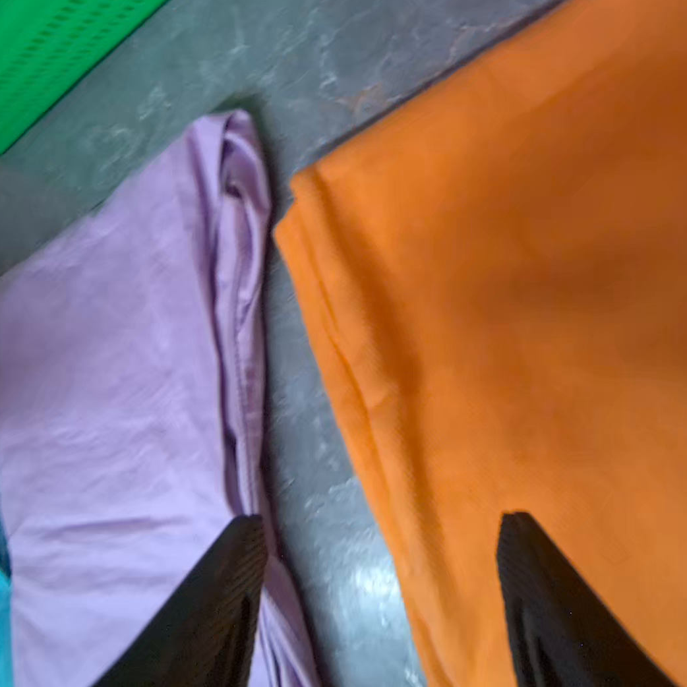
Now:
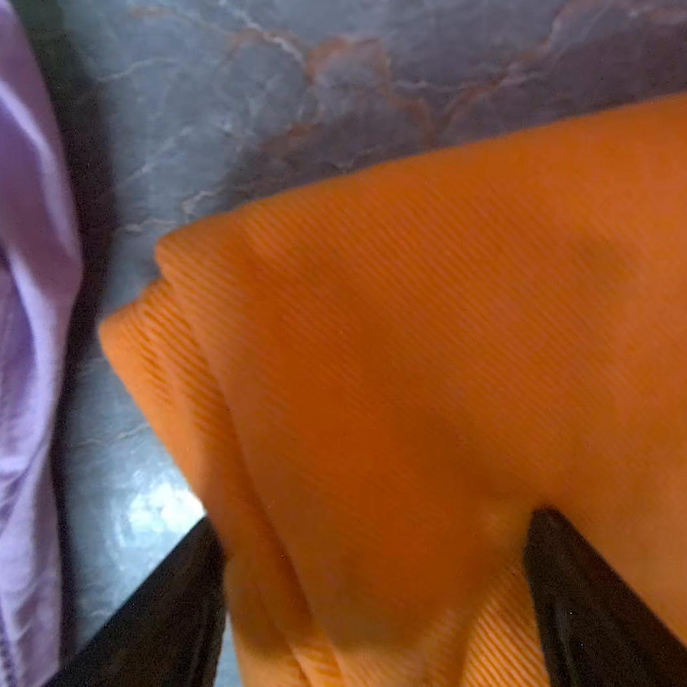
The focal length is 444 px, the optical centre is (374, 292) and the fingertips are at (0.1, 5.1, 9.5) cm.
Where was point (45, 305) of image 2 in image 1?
[257, 219]
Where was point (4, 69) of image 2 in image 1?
[247, 138]
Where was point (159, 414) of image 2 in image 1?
[292, 261]
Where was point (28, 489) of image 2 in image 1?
[250, 312]
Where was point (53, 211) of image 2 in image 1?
[260, 189]
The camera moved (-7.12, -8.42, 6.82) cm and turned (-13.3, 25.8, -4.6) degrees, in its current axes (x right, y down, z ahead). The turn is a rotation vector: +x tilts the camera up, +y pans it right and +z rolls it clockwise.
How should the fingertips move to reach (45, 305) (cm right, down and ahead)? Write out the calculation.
Match in image 1: (257, 219)
Lens distortion: small
Without the rotation = (257, 219) rotated by (13.3, -25.8, 4.6) degrees = (-16, 43)
Parallax in y = 43 − 305 = -262 px
Pixels from centre = 43 − 292 = -249 px
Depth = (focal length × move down − pixels from centre × move ahead) / parallax = (444 × (-8.42) − (-249) × 6.82) / (-262) = (-3738.48 − (-1698.18)) / (-262) = -2040.3 / (-262) = 7.8 cm
Right of the camera = (x − centre x) × depth / focal length = (45 − 374) × 7.8 / 444 = -5.8 cm
Down from the camera = (y − centre y) × depth / focal length = (305 − 292) × 7.8 / 444 = 0.2 cm
From the fingertips = (right, down, depth) − fingertips = (-5.8, 0.2, 7.8) − (0.1, 5.1, 9.5) = (-5.9, -4.9, -1.7) cm
Would closing now pinch that exact spot? no
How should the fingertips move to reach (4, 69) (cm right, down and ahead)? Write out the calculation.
Match in image 1: (247, 138)
Lens distortion: small, but non-square pixels can throw off triangulation
Depth by eye ≈ 7.9 cm
Right of the camera ≈ -6.6 cm
Down from the camera ≈ -3.7 cm
From the fingertips = (right, down, depth) − fingertips = (-6.6, -3.7, 7.9) − (0.1, 5.1, 9.5) = (-6.7, -8.8, -1.6) cm
Would closing now pinch that exact spot? no
